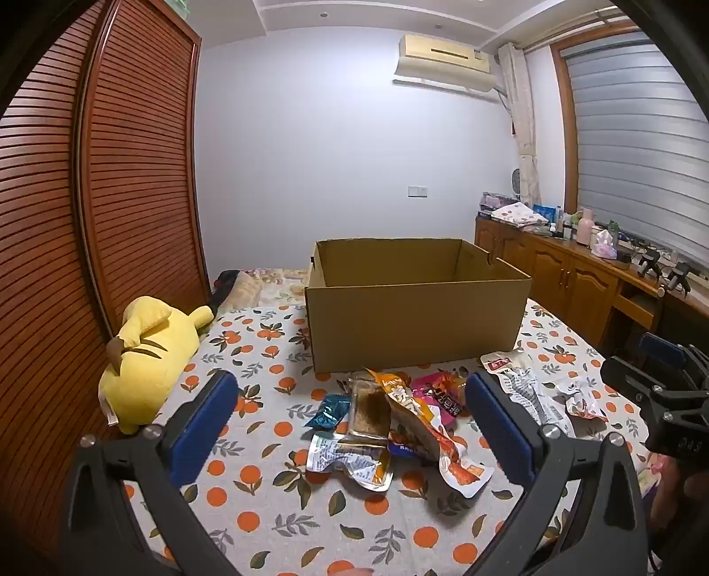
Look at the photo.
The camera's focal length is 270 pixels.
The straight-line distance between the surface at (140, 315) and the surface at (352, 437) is 22.8 inches.
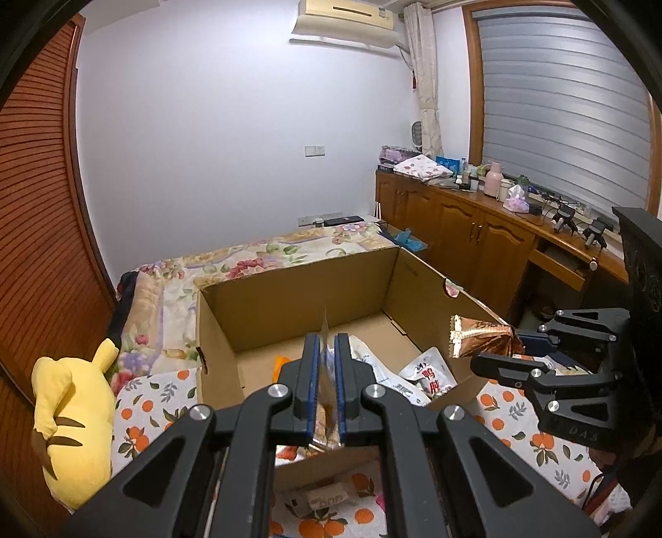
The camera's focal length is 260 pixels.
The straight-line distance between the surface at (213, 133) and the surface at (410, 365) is 74.6 inches.
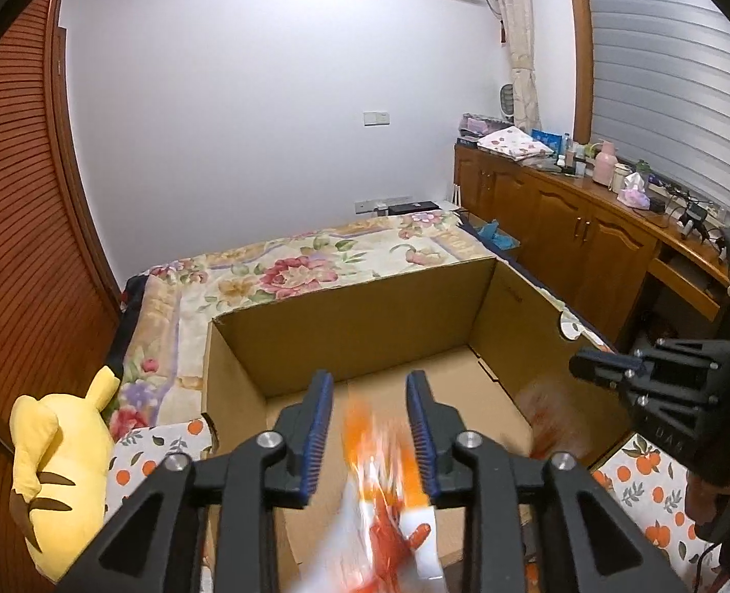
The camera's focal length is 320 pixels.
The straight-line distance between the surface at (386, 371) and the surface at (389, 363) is 0.4 inches.
